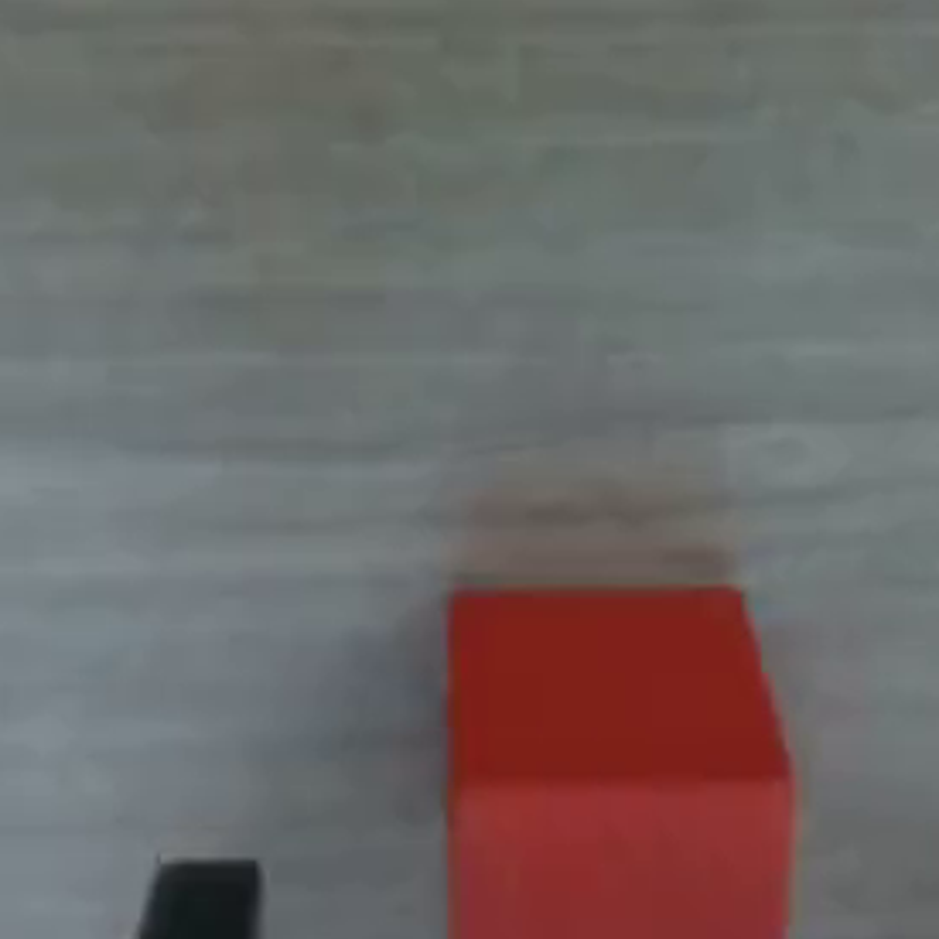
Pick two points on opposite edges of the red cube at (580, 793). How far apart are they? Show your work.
True span ~ 2.5 cm
Edge pixels: (452, 793), (793, 793)
Apparent span = 793 - 452 = 341 px
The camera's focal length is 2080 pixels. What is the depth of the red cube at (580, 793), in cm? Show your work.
Depth = focal length * true span / apparent span = 2080 * 2.5 / 341 = 15.2 cm
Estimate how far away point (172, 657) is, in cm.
17.6
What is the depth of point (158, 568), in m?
0.17
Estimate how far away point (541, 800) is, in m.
0.15
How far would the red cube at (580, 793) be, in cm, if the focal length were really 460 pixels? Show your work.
Depth = focal length * true span / apparent span = 460 * 2.5 / 341 = 3.4 cm
